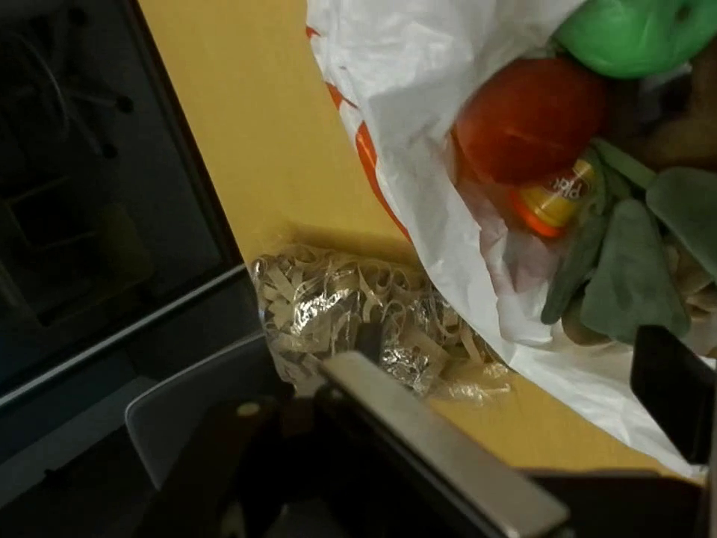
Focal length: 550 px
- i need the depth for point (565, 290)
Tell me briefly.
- Somewhere near 0.318 m.
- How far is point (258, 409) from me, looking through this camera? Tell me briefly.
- The camera is 0.108 m from point (258, 409).
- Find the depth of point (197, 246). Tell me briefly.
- Roughly 2.590 m.
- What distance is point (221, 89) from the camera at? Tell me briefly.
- 0.576 m, roughly.
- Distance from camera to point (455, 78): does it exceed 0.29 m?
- No
